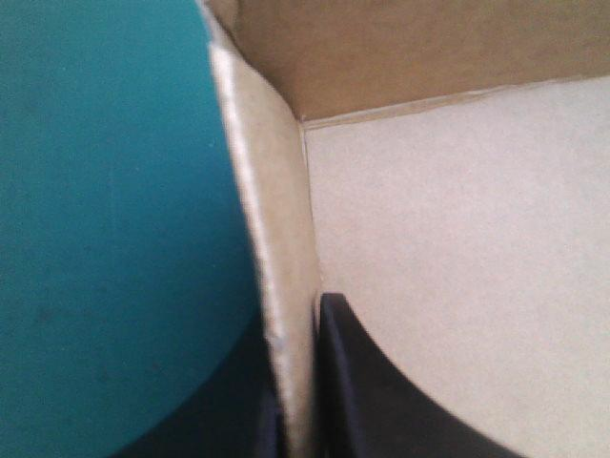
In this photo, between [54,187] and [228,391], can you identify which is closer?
[228,391]

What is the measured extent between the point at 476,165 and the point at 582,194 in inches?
1.33

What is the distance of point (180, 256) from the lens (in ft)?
0.561

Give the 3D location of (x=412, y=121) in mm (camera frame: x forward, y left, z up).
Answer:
(155, -36, 28)

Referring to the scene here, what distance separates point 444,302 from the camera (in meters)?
0.156

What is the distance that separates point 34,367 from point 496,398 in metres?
0.165

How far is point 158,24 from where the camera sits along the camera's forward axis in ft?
0.547

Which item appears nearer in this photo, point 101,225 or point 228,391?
point 228,391

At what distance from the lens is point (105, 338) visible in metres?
0.176

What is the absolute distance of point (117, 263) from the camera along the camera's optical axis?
17.4 centimetres

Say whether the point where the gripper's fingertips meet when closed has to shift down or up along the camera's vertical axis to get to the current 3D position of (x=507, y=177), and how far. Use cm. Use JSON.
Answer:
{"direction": "up", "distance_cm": 4.0}

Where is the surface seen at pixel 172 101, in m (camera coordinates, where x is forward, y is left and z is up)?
(0.168, 0.045, 0.037)

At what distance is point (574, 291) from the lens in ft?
0.496

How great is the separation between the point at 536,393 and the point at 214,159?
13.1 centimetres

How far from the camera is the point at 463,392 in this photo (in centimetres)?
15.6

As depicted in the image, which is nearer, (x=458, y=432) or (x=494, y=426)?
(x=458, y=432)

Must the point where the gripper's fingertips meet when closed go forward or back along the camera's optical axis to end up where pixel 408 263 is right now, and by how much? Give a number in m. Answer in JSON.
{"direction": "forward", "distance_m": 0.037}

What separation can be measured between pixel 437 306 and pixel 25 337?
0.151 metres

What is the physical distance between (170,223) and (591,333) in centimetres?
14.5

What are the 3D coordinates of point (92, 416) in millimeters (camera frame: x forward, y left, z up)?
(179, 78, -79)

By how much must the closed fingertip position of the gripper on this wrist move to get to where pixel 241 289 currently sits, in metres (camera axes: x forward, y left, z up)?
(0.050, 0.023, 0.001)

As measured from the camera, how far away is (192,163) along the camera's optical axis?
169mm

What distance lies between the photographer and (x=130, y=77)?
169 millimetres

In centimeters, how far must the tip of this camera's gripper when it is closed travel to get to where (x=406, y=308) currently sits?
5.0
